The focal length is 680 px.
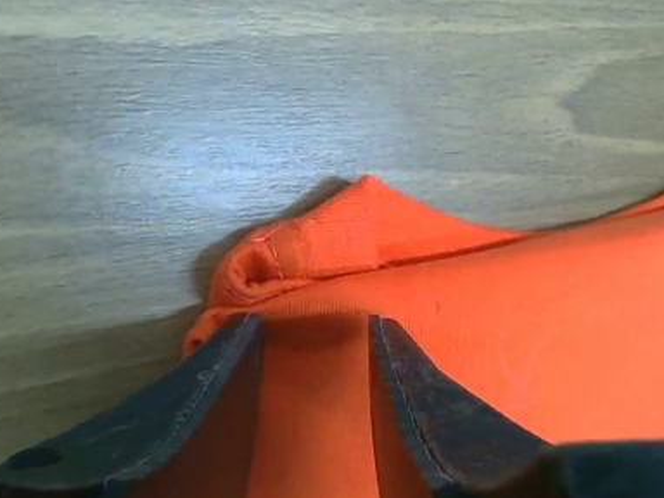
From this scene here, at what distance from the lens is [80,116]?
0.135 m

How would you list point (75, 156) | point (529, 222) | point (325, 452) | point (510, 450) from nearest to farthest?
point (510, 450) → point (75, 156) → point (325, 452) → point (529, 222)

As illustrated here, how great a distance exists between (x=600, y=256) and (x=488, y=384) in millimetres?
57

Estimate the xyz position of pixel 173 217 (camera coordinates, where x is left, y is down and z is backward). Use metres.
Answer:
(0.034, -0.007, -0.147)

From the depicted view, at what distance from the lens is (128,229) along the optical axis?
142mm

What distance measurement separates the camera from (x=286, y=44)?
15.7cm

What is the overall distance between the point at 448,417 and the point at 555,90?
145 mm

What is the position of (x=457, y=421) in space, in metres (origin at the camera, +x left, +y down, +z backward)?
(-0.016, 0.022, -0.086)

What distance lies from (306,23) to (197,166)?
0.043 m

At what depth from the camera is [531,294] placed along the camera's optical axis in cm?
19.1

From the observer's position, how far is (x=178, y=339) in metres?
0.149

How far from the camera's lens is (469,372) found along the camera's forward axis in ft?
0.589

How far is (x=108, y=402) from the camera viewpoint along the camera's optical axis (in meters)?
0.143

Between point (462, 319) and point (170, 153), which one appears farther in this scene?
point (462, 319)

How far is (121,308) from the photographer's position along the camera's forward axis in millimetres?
142

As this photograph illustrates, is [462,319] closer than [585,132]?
Yes

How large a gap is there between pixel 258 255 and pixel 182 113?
3.5 cm

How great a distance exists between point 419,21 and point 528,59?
40 mm

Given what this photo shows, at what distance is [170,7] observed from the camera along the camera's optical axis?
0.468ft

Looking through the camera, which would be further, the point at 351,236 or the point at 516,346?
the point at 516,346

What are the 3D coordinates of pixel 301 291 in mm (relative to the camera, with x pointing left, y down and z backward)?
(7, 10, -155)

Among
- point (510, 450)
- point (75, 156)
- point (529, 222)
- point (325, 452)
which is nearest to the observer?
point (510, 450)
